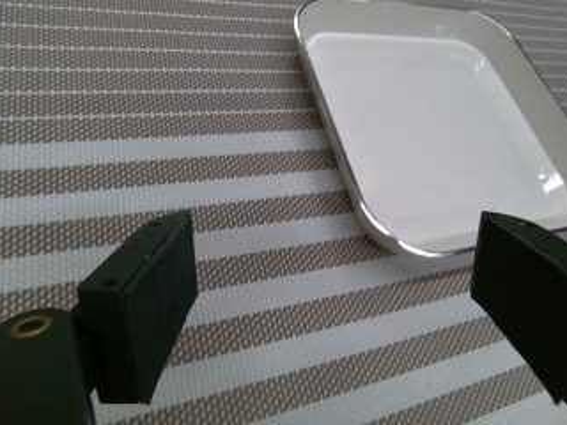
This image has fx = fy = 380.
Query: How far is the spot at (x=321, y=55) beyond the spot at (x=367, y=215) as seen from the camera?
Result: 5.7 cm, approximately.
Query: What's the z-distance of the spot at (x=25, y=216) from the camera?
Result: The depth is 13.4 cm.
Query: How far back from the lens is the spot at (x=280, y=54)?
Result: The depth is 20.3 cm.
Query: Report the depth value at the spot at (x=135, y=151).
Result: It's 15.5 cm away.
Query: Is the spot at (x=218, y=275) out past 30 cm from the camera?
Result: No.
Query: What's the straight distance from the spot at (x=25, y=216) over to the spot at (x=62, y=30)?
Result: About 9.2 cm, straight-line.
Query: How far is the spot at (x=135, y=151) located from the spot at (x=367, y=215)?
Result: Looks like 9.6 cm.
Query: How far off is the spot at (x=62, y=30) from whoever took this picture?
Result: It's roughly 17.3 cm from the lens.
